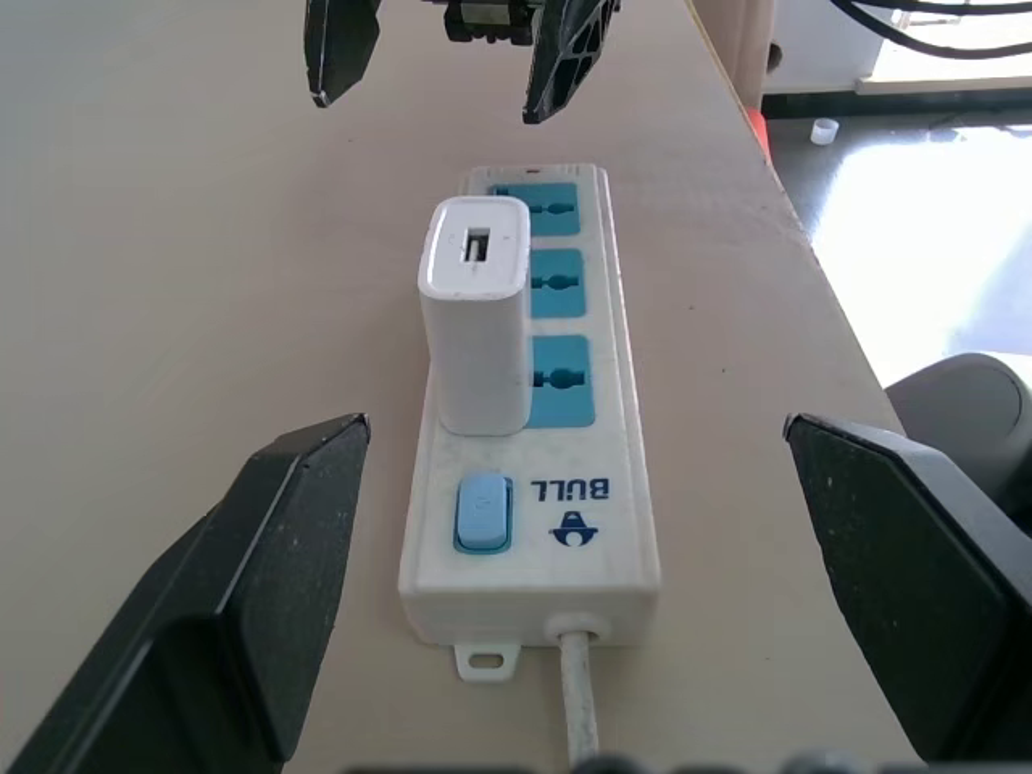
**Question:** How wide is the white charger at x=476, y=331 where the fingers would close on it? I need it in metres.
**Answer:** Something like 0.022 metres.

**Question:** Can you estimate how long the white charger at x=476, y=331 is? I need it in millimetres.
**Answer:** I'd put the white charger at x=476, y=331 at 57 millimetres.

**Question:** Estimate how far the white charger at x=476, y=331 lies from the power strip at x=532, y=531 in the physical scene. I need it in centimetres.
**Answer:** It's about 4.6 centimetres.

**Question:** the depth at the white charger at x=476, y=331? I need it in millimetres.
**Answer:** The camera is 132 millimetres from the white charger at x=476, y=331.

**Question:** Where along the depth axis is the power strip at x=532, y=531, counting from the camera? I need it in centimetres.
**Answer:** Close to 14.1 centimetres.

